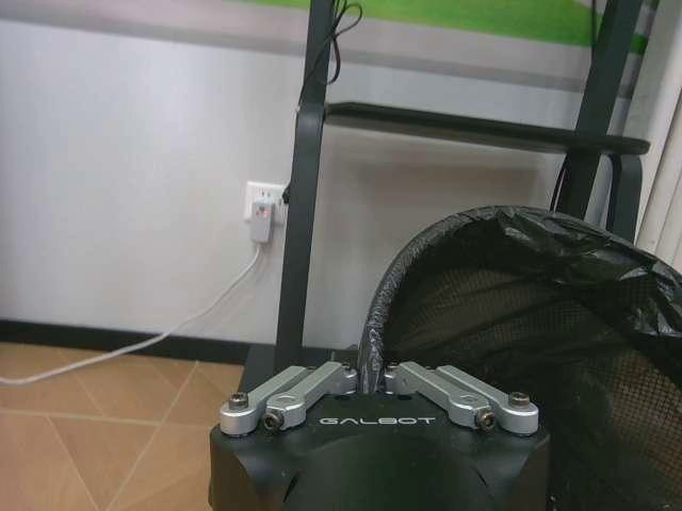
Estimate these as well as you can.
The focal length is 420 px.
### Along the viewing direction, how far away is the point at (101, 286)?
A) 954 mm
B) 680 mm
A

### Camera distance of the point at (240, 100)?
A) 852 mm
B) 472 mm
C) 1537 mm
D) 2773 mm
A

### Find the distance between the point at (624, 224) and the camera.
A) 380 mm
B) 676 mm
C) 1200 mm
B

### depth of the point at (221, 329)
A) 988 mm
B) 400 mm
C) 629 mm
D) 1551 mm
A

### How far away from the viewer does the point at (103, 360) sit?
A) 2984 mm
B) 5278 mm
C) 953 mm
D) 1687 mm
C

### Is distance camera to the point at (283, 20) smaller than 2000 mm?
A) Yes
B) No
A

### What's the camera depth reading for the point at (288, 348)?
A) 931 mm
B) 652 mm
B

